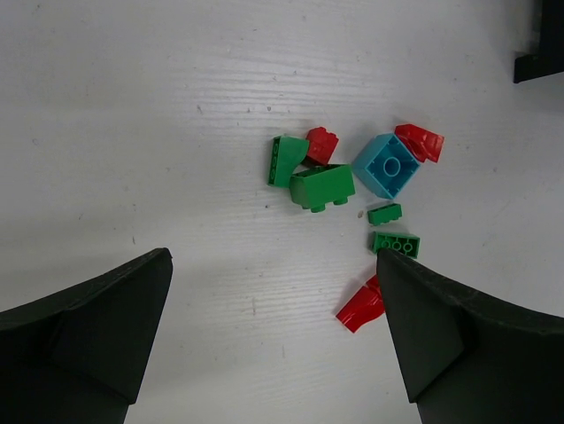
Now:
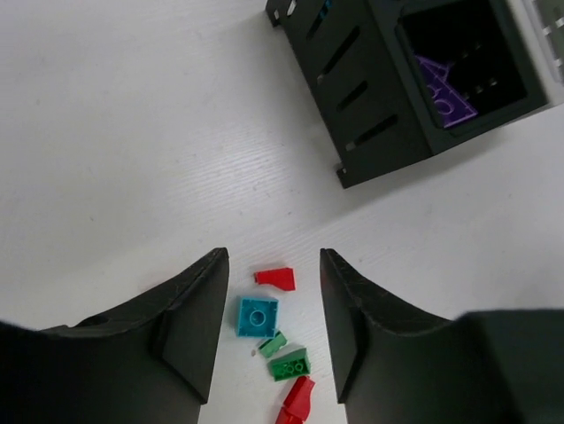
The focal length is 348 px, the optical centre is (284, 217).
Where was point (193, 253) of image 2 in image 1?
[346, 69]
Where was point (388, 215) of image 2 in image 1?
[538, 137]
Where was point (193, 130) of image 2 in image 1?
out of view
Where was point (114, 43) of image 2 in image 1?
out of view
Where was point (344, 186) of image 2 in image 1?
[516, 80]
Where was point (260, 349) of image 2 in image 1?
[370, 213]
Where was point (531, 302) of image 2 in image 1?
out of view
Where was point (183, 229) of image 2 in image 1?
[347, 35]
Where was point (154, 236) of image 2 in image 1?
[314, 25]
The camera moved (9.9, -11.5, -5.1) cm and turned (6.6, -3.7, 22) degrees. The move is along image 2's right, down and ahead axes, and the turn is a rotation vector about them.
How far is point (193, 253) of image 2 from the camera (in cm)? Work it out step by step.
In image 1: (346, 69)
Lens distortion: small
Without the rotation = (346, 69) rotated by (-6.6, 3.7, -22) degrees = (315, 97)
Disparity in y = 97 − 253 = -156 px
Pixels from centre = 97 − 217 = -120 px
Depth = (focal length × move down − pixels from centre × move ahead) ÷ disparity = (348 × (-11.5) − (-120) × (-5.1)) ÷ (-156) = (-4002 − 612) ÷ (-156) = -4614 ÷ (-156) = 29.6 cm
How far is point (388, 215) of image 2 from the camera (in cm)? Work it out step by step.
In image 1: (538, 137)
Lens distortion: small
Without the rotation = (538, 137) rotated by (-6.6, 3.7, -22) degrees = (521, 81)
Disparity in y = 81 − 215 = -134 px
Pixels from centre = 81 − 217 = -136 px
Depth = (focal length × move down − pixels from centre × move ahead) ÷ disparity = (348 × (-11.5) − (-136) × (-5.1)) ÷ (-134) = (-4002 − 693.6) ÷ (-134) = -4695.6 ÷ (-134) = 35.0 cm
